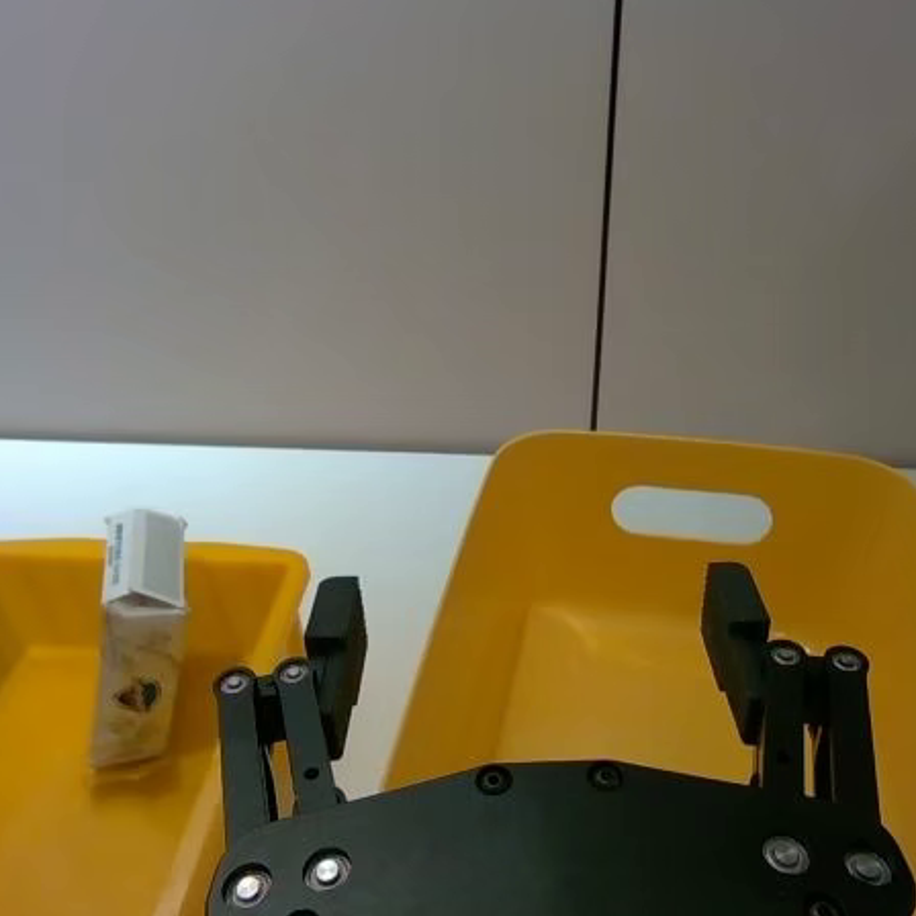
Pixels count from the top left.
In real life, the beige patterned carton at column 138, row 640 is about 12.0 centimeters long.
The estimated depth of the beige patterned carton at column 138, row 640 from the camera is 33.3 centimeters.
